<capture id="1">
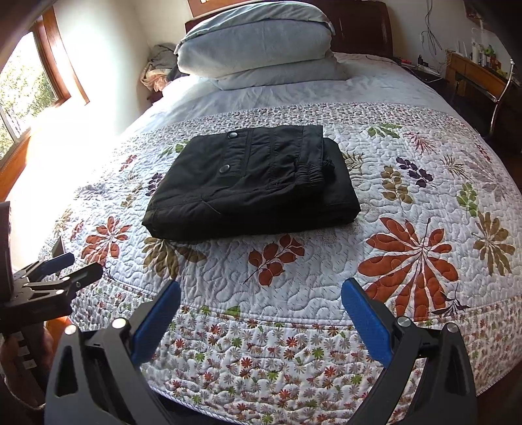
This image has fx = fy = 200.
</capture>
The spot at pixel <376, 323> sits 2.8 inches from the camera.
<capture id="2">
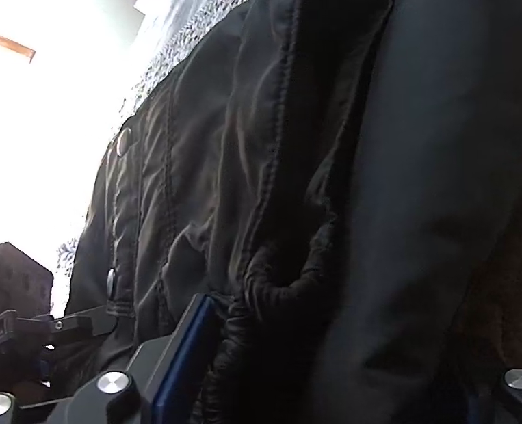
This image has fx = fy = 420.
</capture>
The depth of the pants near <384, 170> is 3.5 inches.
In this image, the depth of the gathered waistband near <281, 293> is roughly 3.4 inches.
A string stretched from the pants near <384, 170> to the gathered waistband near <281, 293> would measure 1.4 inches.
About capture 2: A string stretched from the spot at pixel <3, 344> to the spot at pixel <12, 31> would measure 66.0 inches.
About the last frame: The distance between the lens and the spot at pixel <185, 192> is 5.6 inches.
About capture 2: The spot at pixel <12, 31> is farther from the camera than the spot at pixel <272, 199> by 50.5 inches.
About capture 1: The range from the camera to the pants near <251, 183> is 10.8 inches.
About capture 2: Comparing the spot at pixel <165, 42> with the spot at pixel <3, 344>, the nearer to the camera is the spot at pixel <3, 344>.
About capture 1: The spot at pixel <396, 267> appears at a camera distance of 8.6 inches.
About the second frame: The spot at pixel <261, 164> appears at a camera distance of 3.9 inches.
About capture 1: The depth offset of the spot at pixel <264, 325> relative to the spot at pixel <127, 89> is -39.6 inches.
